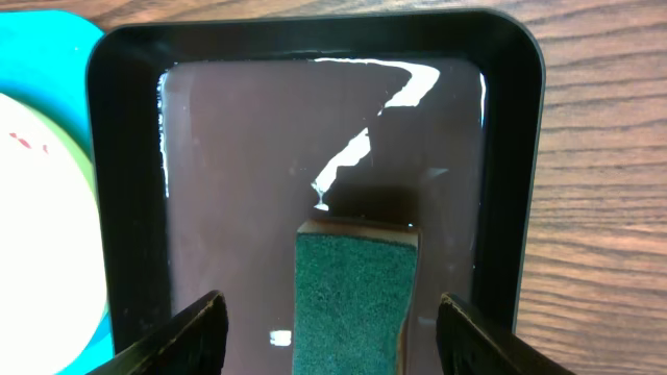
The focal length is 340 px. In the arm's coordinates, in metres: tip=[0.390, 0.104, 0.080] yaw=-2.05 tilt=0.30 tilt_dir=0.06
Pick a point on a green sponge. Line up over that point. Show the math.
Green sponge: at (355, 259)
Where the gripper would land: (351, 243)
Gap right in the image ≈ 0.003 m
Gap up in the image ≈ -0.008 m
Image right, in the arm's axes = (cos(yaw), sin(yaw)) = (cos(-2.05), sin(-2.05)) = (-0.461, -0.887)
Image up, in the arm's axes = (-sin(yaw), cos(yaw)) = (0.887, -0.461)
Move = gap right × image right + gap up × image up = 0.003 × (-0.461, -0.887) + (-0.008) × (0.887, -0.461) = (-0.008, 0.001) m
Goal = tip + move = (0.390, 0.104) + (-0.008, 0.001) = (0.382, 0.105) m
Distance to move = √((-0.008)² + 0.001²) = 0.008 m
Lined up already (within 0.02 m)? 0.008 < 0.02, so yes
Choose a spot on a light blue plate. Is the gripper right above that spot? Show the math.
Light blue plate: at (49, 38)
Where the gripper would land: (351, 243)
Gap right in the image ≈ -0.174 m
Gap up in the image ≈ 0.100 m
Image right, in the arm's axes = (cos(yaw), sin(yaw)) = (cos(-2.05), sin(-2.05)) = (-0.461, -0.887)
Image up, in the arm's axes = (-sin(yaw), cos(yaw)) = (0.887, -0.461)
Move = gap right × image right + gap up × image up = -0.174 × (-0.461, -0.887) + 0.100 × (0.887, -0.461) = (0.169, 0.108) m
Goal = tip + move = (0.390, 0.104) + (0.169, 0.108) = (0.559, 0.212) m
Distance to move = √(0.169² + 0.108²) = 0.201 m
Lined up (within 0.02 m)? 0.201 ≥ 0.02, so no
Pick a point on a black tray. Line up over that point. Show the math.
Black tray: at (477, 35)
Where the gripper would land: (351, 243)
Gap right in the image ≈ 0.048 m
Gap up in the image ≈ 0.086 m
Image right, in the arm's axes = (cos(yaw), sin(yaw)) = (cos(-2.05), sin(-2.05)) = (-0.461, -0.887)
Image up, in the arm's axes = (-sin(yaw), cos(yaw)) = (0.887, -0.461)
Move = gap right × image right + gap up × image up = 0.048 × (-0.461, -0.887) + 0.086 × (0.887, -0.461) = (0.054, -0.082) m
Goal = tip + move = (0.390, 0.104) + (0.054, -0.082) = (0.444, 0.022) m
Distance to move = √(0.054² + (-0.082)²) = 0.098 m
Lined up already (within 0.02 m)? 0.098 ≥ 0.02, so no
